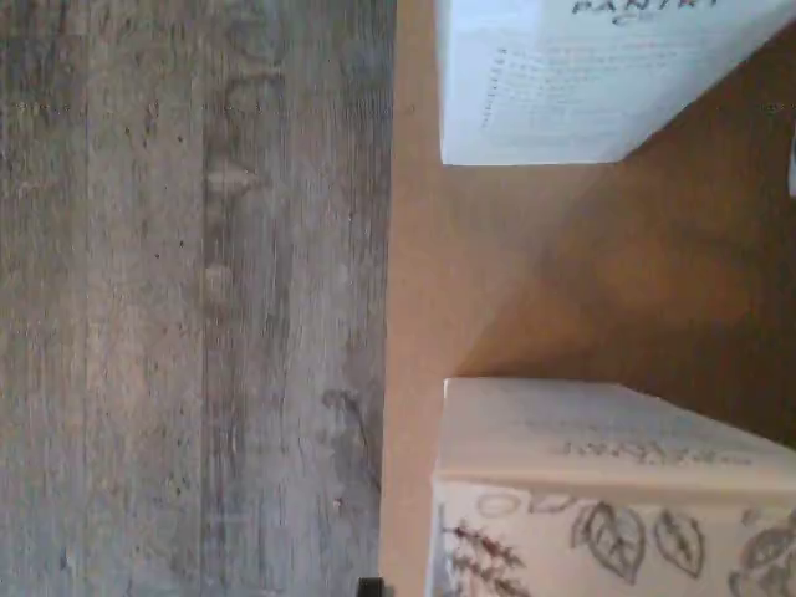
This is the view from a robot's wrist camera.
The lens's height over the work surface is 28.3 centimeters.
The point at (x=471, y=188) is 0.0 centimeters above the work surface.
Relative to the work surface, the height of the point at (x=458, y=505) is 18.5 centimeters.
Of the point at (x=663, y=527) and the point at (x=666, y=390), the point at (x=666, y=390) is lower.
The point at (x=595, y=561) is 18.8 centimeters above the work surface.
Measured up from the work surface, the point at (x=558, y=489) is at 18.6 centimeters.
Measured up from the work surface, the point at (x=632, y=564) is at 18.9 centimeters.
